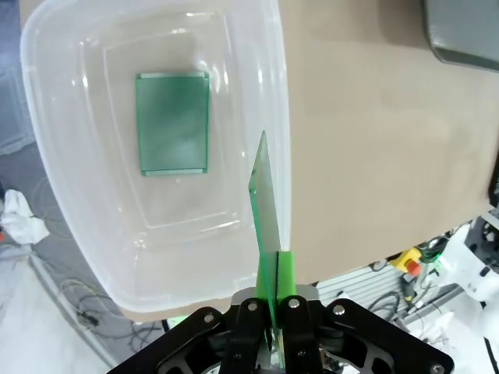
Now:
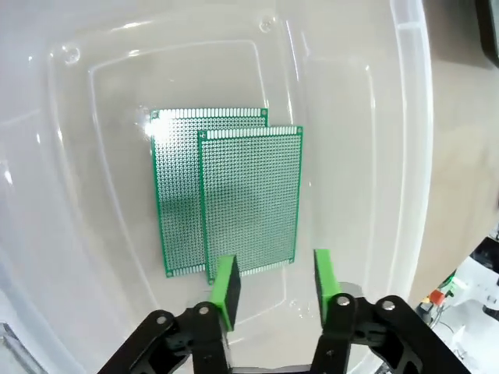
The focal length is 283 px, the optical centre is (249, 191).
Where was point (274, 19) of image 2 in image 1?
[218, 14]
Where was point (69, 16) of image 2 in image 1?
[91, 19]
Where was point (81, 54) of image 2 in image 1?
[98, 41]
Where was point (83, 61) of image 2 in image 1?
[100, 44]
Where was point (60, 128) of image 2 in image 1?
[86, 82]
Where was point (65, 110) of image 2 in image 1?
[89, 72]
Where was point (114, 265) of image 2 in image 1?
[111, 164]
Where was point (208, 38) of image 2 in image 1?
[174, 29]
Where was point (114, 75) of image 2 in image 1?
[117, 53]
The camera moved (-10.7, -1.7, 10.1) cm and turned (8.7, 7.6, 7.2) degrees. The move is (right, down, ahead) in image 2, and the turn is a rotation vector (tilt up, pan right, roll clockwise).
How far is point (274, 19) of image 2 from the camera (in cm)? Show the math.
Match in image 1: (218, 14)
Lens distortion: too large to triangulate
Depth by eye: about 18.1 cm
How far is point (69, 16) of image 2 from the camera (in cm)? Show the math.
Match in image 1: (91, 19)
Lens distortion: too large to triangulate
Depth by eye: about 12.4 cm
